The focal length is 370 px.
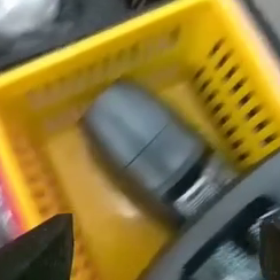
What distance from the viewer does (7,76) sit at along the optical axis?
0.154 m

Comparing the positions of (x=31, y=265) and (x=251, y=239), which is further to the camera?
(x=251, y=239)

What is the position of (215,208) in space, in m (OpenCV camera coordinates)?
(0.029, 0.026, 0.142)

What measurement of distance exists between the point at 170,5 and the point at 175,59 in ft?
0.105

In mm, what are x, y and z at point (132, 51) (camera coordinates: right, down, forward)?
(-4, -41, 176)

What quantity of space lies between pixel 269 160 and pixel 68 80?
0.093 metres

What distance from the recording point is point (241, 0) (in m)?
0.246

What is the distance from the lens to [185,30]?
0.180 metres

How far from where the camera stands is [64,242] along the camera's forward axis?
93 mm

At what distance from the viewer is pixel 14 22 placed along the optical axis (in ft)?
0.675

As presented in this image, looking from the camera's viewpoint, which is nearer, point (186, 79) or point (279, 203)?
point (279, 203)

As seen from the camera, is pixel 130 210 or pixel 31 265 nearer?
pixel 31 265

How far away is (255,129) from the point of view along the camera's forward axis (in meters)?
0.176

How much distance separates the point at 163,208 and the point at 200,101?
6.6 cm

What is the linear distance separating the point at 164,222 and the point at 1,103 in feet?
0.304

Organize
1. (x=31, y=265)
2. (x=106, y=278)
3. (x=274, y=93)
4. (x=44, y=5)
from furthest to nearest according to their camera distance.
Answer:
(x=44, y=5) → (x=106, y=278) → (x=274, y=93) → (x=31, y=265)

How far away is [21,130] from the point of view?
17.1cm

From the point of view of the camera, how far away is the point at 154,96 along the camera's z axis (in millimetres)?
172

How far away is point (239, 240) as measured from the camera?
0.446 feet

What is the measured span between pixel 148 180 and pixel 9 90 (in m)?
0.071

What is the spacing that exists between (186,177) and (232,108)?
4.4 cm

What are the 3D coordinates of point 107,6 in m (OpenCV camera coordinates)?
(-0.019, -0.079, 0.226)

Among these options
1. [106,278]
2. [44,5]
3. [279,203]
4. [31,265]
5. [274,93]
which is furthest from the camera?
[44,5]
